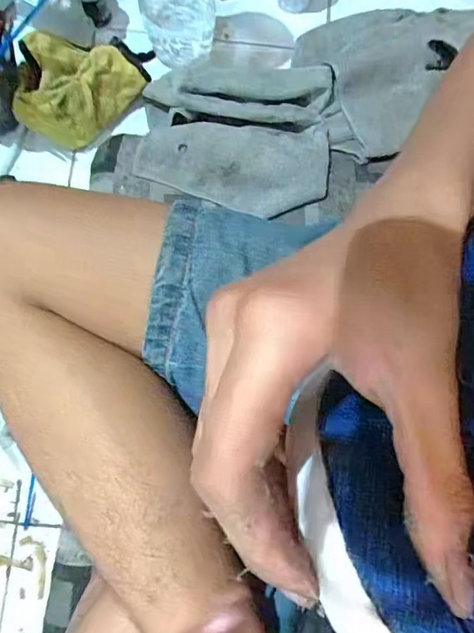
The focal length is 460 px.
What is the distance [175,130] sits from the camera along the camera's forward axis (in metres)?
0.515

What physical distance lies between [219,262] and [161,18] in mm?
372

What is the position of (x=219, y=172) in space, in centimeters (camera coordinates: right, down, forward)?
(-1.9, -15.6, 50.1)

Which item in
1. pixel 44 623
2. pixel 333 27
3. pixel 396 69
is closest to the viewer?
pixel 44 623

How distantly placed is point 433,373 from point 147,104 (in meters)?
0.523

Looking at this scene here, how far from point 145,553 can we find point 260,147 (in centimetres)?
40.8

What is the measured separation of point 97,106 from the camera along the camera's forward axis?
1.751ft

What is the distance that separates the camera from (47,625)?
0.432 metres

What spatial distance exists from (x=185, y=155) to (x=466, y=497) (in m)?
0.450

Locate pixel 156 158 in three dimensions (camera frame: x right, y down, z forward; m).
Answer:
(-0.088, -0.172, 0.505)

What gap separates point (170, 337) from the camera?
33.2 centimetres

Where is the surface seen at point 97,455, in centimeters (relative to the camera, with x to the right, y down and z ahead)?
(-9.0, 9.0, 30.1)

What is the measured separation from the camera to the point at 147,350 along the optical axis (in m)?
0.335

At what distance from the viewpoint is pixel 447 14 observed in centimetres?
56.6

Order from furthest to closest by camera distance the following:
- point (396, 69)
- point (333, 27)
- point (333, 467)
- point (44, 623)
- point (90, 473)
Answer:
point (333, 27) > point (396, 69) > point (44, 623) > point (90, 473) > point (333, 467)

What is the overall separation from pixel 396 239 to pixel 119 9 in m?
0.615

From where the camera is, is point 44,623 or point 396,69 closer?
point 44,623

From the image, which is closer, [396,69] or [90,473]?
[90,473]

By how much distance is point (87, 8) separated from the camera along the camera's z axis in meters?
0.552

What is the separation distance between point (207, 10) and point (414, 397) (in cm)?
59.7

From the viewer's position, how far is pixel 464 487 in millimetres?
130

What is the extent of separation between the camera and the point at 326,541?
136mm

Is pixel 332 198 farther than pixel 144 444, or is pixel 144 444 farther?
pixel 332 198
